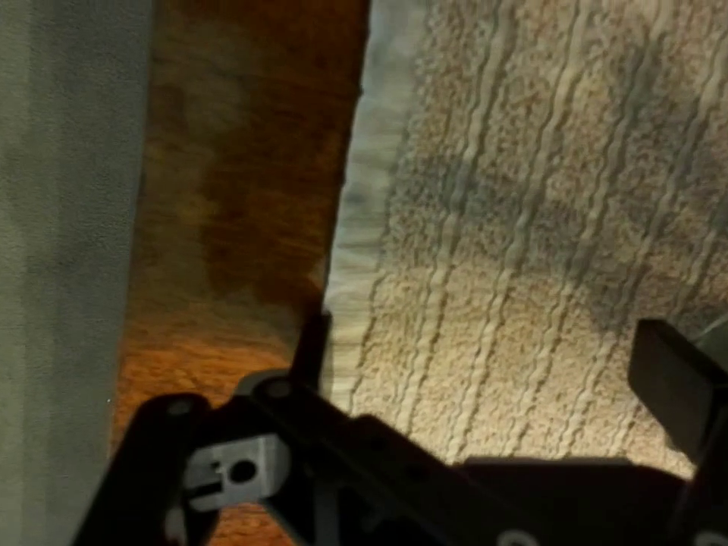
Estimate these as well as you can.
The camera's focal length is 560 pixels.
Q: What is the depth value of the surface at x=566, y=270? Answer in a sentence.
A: Relative to the camera, the surface at x=566, y=270 sits at a depth of 6.0 in.
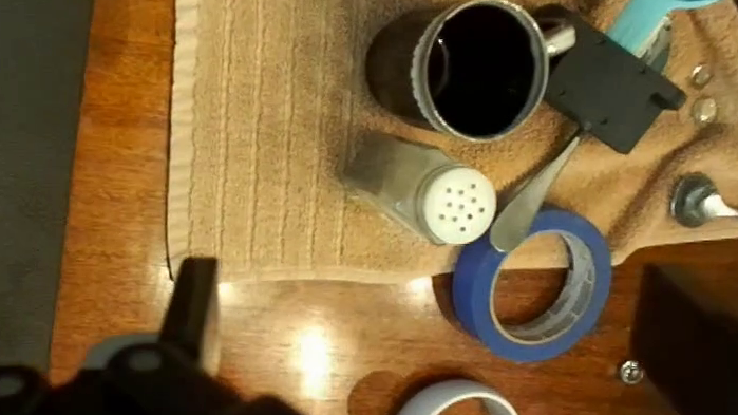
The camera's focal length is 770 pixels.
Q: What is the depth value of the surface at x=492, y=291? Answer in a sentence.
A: Relative to the camera, the surface at x=492, y=291 sits at a depth of 21.6 in.
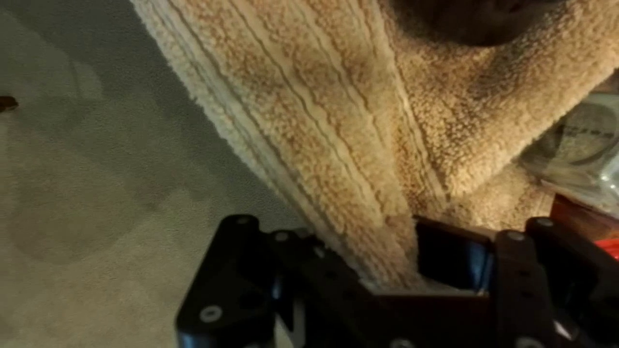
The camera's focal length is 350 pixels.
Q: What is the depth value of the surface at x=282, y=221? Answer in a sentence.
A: Relative to the camera, the surface at x=282, y=221 sits at a depth of 40.1 in.
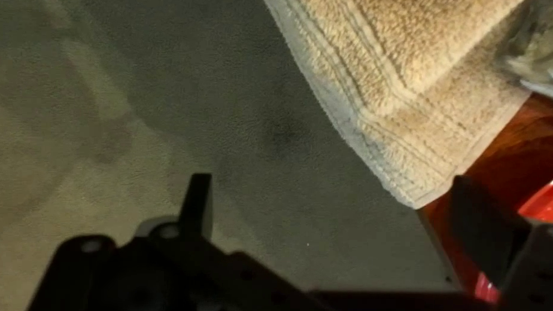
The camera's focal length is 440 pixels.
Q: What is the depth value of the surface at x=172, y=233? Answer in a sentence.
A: Relative to the camera, the surface at x=172, y=233 sits at a depth of 4.5 in.
